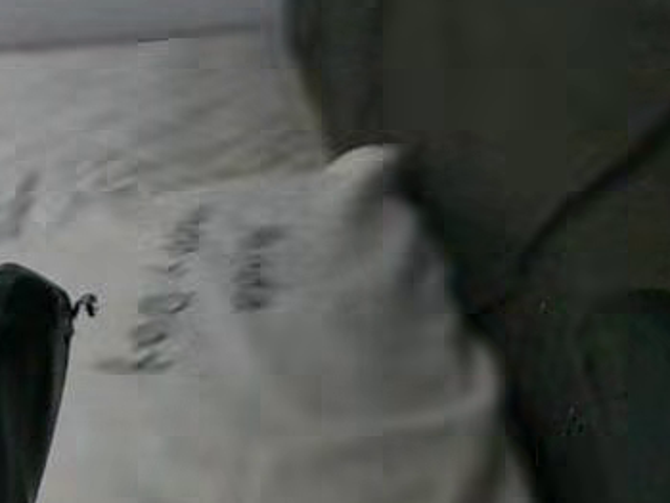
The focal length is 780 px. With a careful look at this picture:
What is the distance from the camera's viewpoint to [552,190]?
0.30 meters

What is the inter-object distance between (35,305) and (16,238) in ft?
2.33

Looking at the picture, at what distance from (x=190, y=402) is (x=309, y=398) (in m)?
0.04

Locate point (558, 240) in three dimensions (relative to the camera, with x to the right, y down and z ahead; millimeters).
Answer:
(82, -4, 299)

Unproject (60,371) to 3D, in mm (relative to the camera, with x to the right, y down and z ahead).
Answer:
(-35, 15, 95)

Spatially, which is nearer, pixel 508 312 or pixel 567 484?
pixel 567 484

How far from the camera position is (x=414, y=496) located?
271mm

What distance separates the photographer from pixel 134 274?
37.2 cm

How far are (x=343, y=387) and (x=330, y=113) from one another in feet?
1.85

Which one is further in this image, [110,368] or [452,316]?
[452,316]

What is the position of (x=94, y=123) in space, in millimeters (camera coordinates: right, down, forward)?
(-306, -163, 969)

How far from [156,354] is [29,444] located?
23.2 centimetres

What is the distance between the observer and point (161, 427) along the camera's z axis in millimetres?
276

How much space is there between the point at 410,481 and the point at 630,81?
0.490ft

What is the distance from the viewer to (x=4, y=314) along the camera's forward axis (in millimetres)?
81

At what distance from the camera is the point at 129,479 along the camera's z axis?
0.846ft

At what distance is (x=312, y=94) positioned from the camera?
37.71 inches

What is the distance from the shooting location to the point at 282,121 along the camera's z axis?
0.95 m

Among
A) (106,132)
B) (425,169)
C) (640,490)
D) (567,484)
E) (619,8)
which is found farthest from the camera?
(106,132)

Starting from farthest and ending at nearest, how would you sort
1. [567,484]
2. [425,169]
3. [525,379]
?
[425,169] → [525,379] → [567,484]

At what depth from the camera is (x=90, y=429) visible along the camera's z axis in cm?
27.9

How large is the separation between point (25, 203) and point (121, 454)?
0.60 metres

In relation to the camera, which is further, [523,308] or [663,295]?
[523,308]
